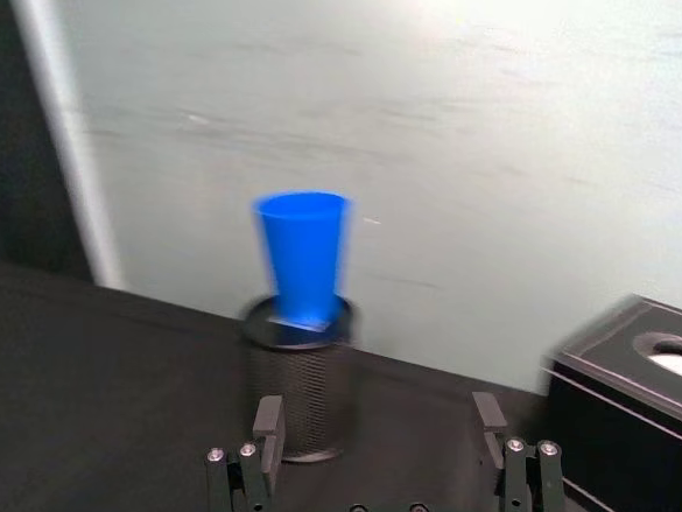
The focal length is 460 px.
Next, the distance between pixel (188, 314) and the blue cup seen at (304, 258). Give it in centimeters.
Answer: ~28.9cm
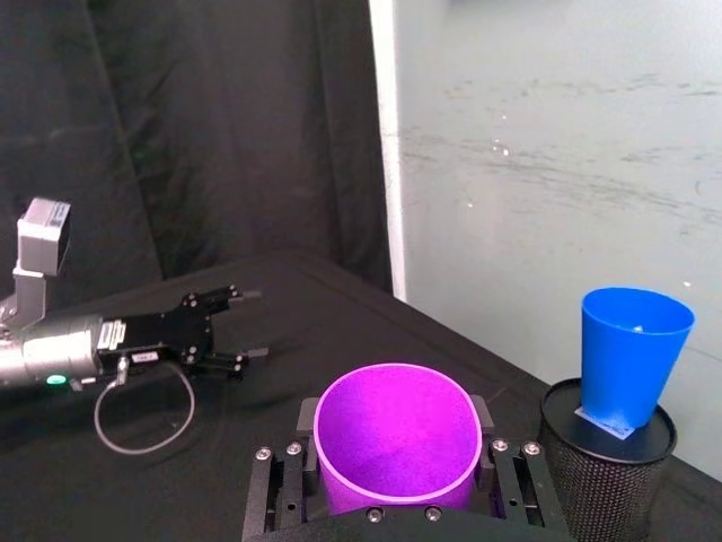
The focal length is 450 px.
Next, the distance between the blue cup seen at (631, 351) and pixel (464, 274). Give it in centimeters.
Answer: ~70.4cm
